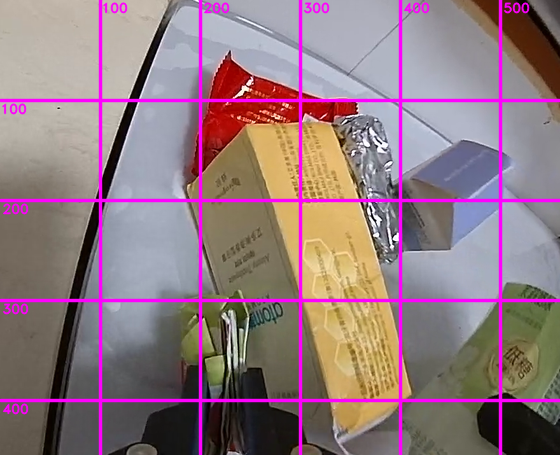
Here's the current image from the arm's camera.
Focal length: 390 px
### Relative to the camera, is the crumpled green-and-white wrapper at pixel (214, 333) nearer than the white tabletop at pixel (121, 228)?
yes

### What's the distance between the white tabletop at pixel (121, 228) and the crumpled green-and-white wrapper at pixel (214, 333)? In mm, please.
58

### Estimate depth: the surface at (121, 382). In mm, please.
123

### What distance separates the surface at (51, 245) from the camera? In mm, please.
126

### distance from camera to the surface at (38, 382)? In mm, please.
105

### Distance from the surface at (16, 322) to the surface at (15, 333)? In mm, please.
4

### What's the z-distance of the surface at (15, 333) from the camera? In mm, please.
107

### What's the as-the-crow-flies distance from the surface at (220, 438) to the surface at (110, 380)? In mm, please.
46

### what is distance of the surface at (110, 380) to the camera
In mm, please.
121

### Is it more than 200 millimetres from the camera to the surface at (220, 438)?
no

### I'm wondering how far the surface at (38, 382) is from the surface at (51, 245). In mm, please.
50

